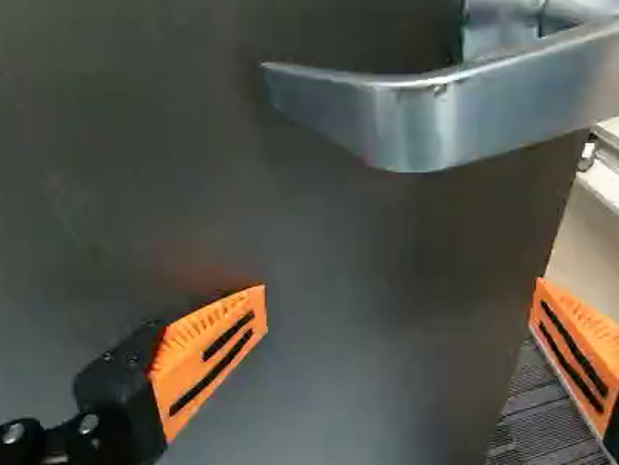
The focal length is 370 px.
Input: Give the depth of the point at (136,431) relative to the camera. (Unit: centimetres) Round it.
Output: 12 cm
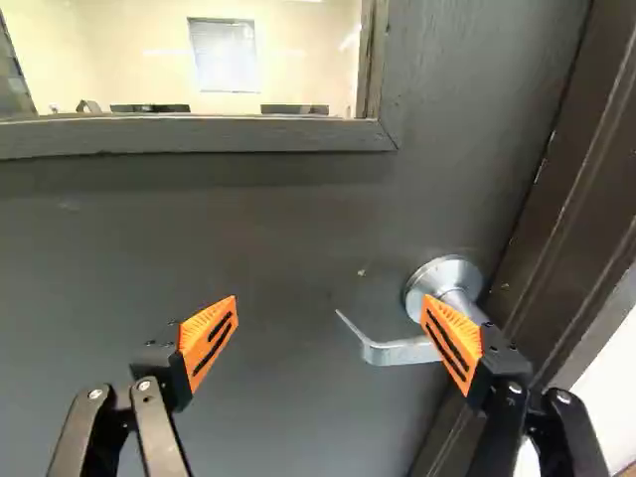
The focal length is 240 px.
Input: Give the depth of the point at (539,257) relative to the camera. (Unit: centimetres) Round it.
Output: 21 cm
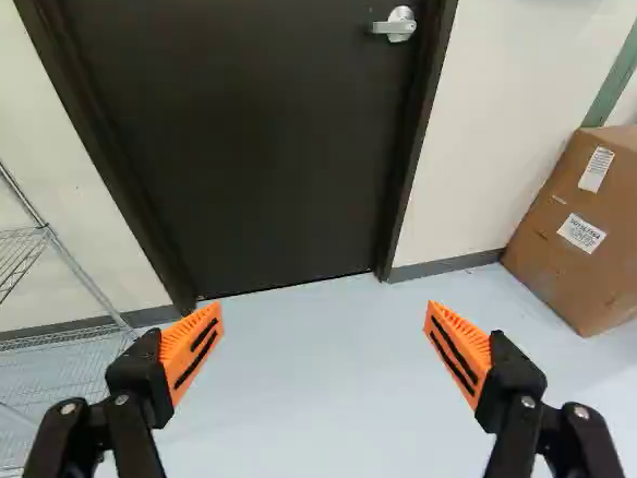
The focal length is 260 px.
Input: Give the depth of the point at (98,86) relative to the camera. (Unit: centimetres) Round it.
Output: 67 cm
